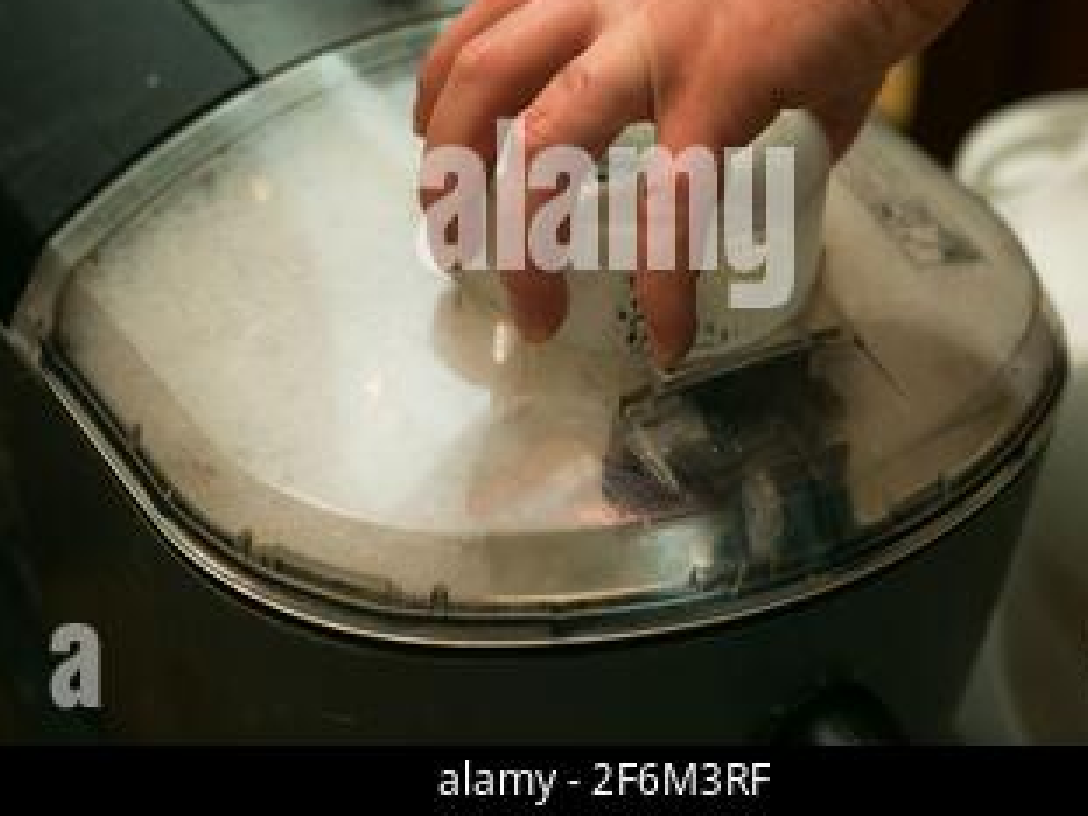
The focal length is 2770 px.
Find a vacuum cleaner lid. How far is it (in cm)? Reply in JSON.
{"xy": [502, 432], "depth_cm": 74.2}
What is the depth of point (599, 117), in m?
0.703
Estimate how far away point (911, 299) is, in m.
0.793
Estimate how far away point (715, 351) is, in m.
0.754
